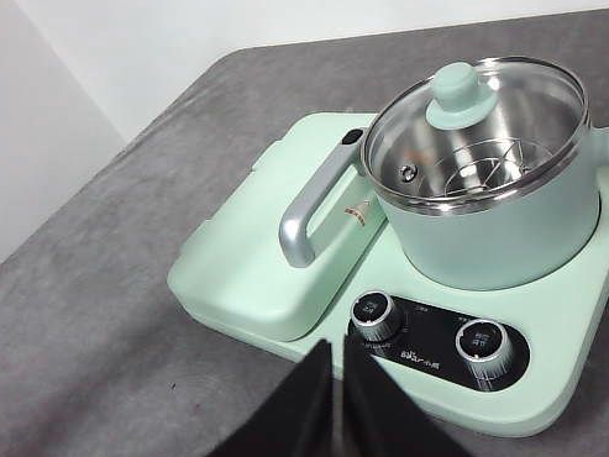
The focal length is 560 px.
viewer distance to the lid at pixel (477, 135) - 384 mm.
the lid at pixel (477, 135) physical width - 97 mm.
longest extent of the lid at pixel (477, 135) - 153 mm.
